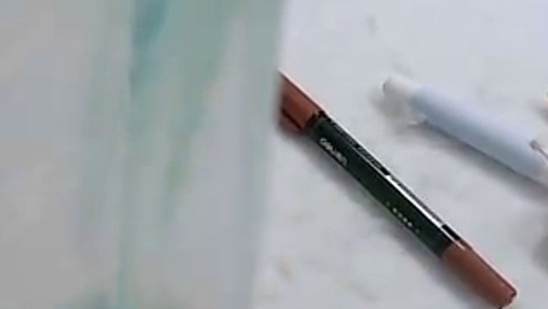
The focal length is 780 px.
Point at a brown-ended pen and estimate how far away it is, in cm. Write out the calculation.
Pixel: (300, 115)
Endpoints: (281, 99), (511, 300)
Apparent size = sqrt((511 - 281)^2 + (300 - 99)^2) = 305 px
Physical size: about 11.6 cm
Distance = focal length * physical size / apparent size = 780 * 11.6 / 305 = 29.7 cm
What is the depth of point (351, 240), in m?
0.283
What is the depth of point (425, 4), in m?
0.358
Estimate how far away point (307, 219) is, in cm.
28.9
